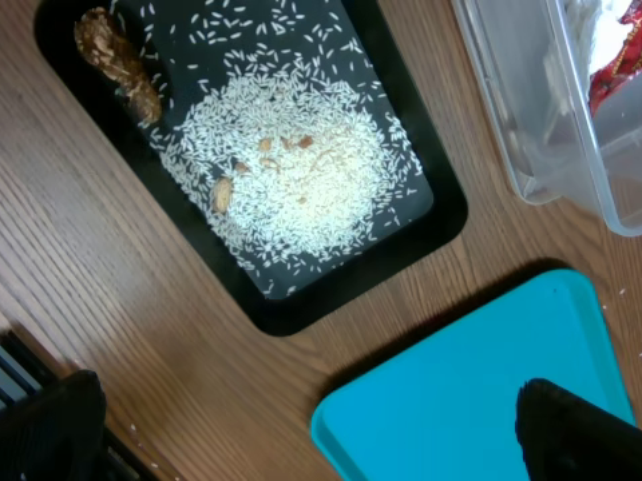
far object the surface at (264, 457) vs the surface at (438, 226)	surface at (264, 457)
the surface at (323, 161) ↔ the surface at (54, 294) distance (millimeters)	233
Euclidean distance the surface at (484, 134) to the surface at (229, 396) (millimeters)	319
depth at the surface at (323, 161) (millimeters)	329
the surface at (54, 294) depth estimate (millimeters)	333
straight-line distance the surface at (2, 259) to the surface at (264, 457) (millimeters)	298
